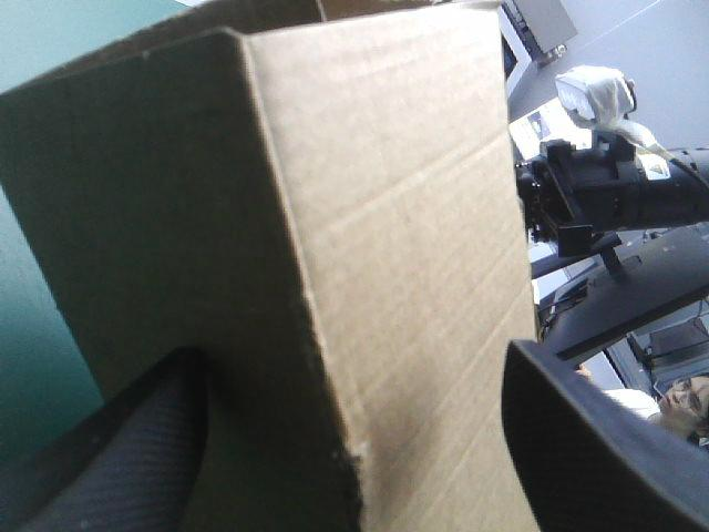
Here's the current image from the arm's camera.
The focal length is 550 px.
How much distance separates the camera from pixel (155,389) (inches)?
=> Close to 3.7 inches.
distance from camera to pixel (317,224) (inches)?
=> Its depth is about 3.9 inches.
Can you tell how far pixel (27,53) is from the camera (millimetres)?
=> 476 millimetres or so.
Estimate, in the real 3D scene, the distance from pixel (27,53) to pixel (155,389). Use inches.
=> Somewhere around 19.2 inches.
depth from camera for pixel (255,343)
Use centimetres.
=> I'd say 10.6 centimetres.
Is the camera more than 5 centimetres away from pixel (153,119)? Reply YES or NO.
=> YES
